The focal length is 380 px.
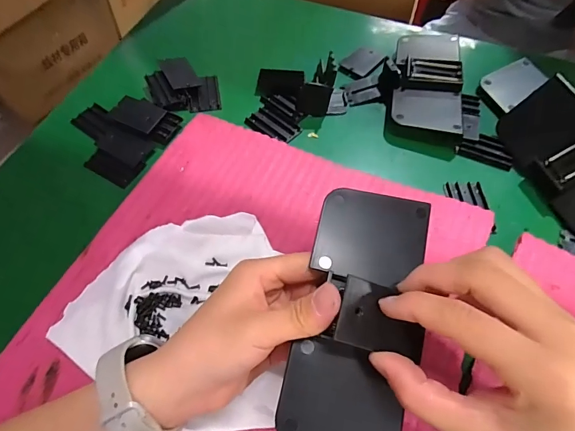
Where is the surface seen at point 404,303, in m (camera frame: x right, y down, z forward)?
(0.060, 0.045, 0.200)

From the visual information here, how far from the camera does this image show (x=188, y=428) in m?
0.251

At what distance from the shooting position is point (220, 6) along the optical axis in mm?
534

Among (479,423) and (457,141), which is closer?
(479,423)

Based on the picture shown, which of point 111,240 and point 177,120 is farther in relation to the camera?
point 177,120

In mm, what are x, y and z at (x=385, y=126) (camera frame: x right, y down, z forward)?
(106, -97, 420)

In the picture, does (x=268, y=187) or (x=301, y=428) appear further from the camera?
(x=268, y=187)

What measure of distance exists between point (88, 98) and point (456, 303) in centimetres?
41.3

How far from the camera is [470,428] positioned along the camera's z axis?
0.602 feet

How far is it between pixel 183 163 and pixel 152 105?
3.33 inches

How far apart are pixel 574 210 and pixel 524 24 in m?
0.529

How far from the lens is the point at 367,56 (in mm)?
467

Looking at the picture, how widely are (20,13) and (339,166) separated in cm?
116.7

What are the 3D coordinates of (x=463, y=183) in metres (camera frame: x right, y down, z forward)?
(0.172, -0.032, 0.386)

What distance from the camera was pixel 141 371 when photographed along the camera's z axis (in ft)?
0.706

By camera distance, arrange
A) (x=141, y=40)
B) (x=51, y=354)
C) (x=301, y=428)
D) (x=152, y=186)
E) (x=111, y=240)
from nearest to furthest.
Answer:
(x=301, y=428) < (x=51, y=354) < (x=111, y=240) < (x=152, y=186) < (x=141, y=40)

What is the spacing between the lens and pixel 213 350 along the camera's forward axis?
0.694ft

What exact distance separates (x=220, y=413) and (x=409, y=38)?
0.452 m

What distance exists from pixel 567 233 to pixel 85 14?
151.0 centimetres

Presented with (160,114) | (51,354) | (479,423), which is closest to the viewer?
(479,423)

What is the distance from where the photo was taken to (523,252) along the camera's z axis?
345mm

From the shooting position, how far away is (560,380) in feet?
0.508

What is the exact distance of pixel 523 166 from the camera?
0.399m
